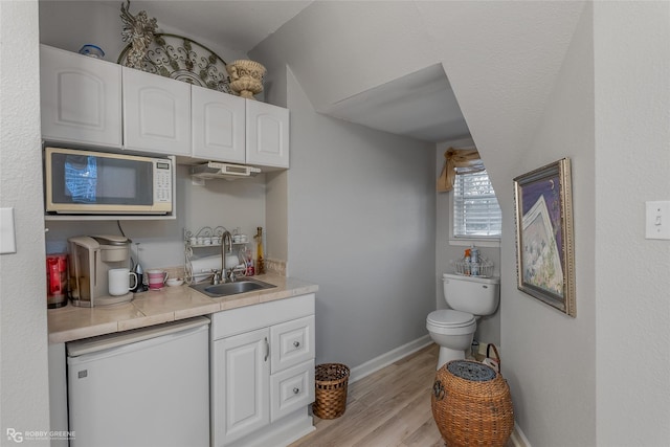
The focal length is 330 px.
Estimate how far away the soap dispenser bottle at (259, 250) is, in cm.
254.9
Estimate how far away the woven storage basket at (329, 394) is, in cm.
225.6
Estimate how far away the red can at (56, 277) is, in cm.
160.3
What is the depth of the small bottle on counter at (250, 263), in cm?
248.6
